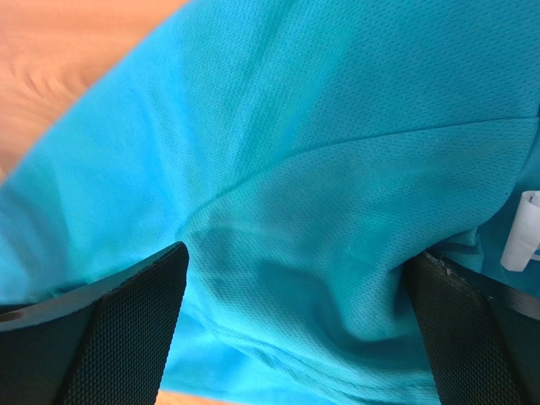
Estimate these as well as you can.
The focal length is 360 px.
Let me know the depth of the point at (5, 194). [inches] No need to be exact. The depth is 12in.
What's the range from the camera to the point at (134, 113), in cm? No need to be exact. Maybe 19cm.
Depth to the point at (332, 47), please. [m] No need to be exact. 0.12m, roughly.
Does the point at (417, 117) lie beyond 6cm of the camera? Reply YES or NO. YES.
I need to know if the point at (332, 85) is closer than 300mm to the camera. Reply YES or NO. YES.
